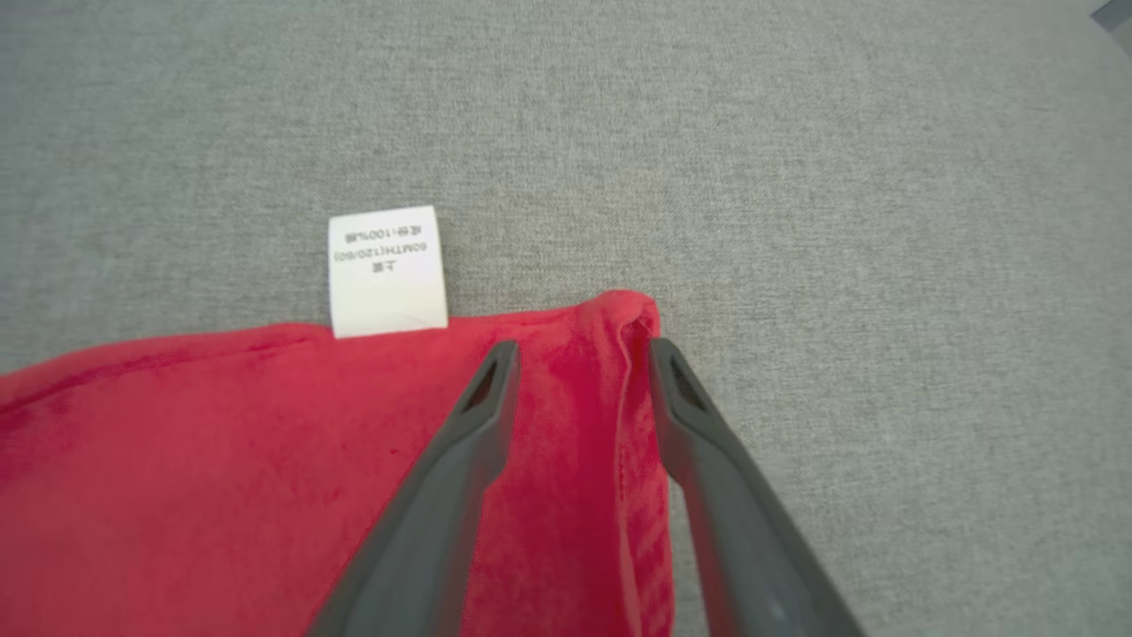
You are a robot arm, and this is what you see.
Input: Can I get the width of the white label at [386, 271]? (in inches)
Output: 1.1
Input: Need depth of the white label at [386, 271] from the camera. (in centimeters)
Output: 10.7
